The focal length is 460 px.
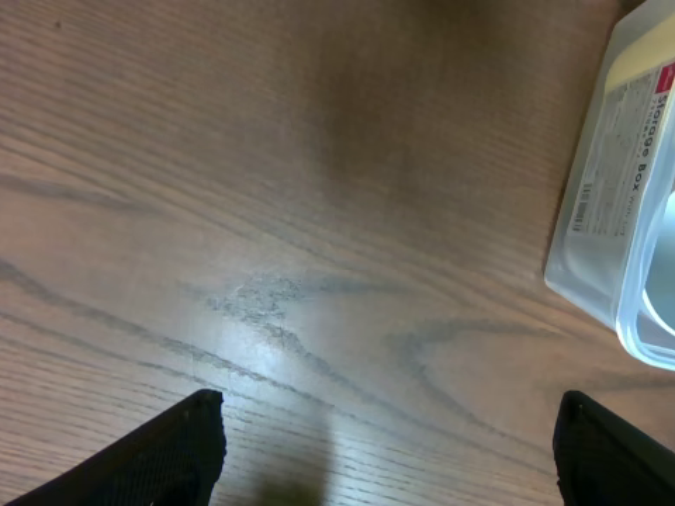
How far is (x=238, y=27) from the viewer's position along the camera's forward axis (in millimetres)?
248

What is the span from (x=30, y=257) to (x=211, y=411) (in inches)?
8.59

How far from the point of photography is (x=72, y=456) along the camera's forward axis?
0.279 meters

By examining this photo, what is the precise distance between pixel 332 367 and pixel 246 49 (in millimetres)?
184

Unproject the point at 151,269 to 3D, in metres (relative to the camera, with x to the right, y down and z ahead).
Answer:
(-0.102, 0.009, 0.264)

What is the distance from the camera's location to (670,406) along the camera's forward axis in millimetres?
279

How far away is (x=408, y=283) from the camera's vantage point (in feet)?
0.874

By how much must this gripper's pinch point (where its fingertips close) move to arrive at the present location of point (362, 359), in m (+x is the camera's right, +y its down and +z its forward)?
(0.006, 0.029, 0.178)

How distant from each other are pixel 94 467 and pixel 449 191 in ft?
0.742

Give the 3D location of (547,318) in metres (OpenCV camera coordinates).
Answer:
(0.130, 0.040, 0.270)

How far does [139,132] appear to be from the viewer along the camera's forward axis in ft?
0.835

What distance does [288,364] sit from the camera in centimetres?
27.2

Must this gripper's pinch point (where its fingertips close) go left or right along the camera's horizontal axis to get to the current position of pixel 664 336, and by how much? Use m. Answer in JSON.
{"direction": "right", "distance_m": 0.129}

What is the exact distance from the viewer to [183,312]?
0.878ft

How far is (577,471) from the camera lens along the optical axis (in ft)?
0.263

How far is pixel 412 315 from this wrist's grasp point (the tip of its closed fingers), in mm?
178

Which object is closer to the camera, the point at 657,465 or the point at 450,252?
the point at 657,465

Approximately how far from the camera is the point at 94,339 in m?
0.269

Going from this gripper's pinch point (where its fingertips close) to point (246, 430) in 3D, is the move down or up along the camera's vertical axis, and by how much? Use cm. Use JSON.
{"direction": "down", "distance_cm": 7.2}

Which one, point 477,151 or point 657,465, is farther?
point 477,151

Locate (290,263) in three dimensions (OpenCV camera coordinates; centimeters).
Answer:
(-2.6, 0.6, 26.5)

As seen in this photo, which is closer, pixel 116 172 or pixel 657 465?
pixel 657 465

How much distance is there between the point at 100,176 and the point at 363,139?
143 millimetres

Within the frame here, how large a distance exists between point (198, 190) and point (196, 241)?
2.8 centimetres
